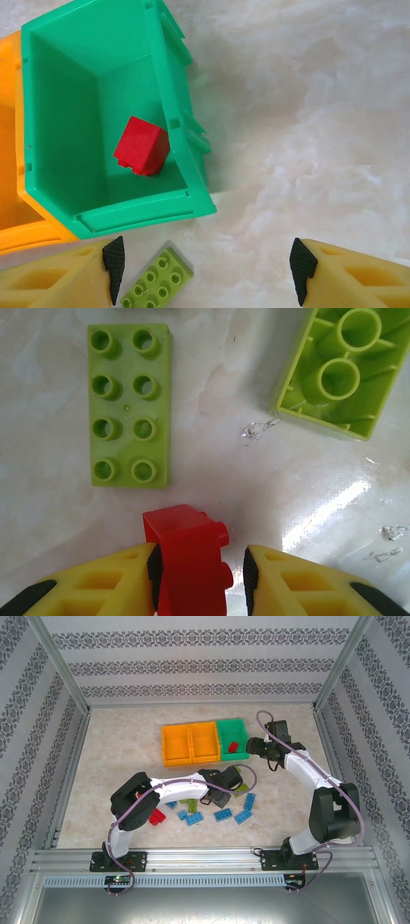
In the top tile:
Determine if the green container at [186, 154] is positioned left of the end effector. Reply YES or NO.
YES.
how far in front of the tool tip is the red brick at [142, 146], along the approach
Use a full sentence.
Along the tool axis, the red brick at [142, 146] sits beyond the tool tip by 12.1 cm.
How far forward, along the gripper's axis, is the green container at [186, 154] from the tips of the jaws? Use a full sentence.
Along the gripper's pointing direction, the green container at [186, 154] lies ahead of the fingertips by 6.8 cm.
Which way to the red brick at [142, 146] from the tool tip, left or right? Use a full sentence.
To grasp the red brick at [142, 146], the jaws have to slide left.
